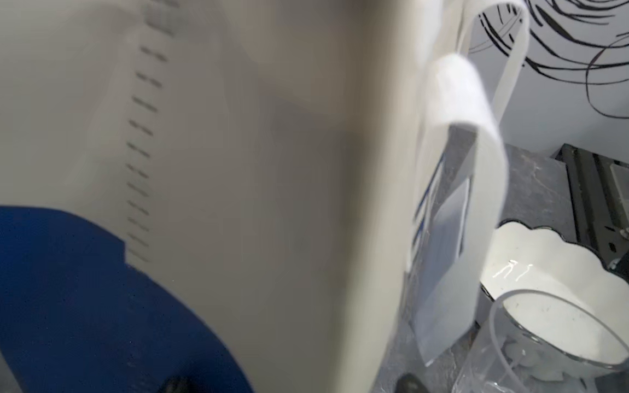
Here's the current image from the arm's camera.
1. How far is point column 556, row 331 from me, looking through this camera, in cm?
25.4cm.
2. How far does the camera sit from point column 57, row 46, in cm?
6.0cm.
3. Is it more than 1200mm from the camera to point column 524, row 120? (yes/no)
No.
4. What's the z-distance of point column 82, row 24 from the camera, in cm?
5.8cm.
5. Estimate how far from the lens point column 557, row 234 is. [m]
0.373m.
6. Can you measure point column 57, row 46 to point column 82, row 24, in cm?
0.7cm.
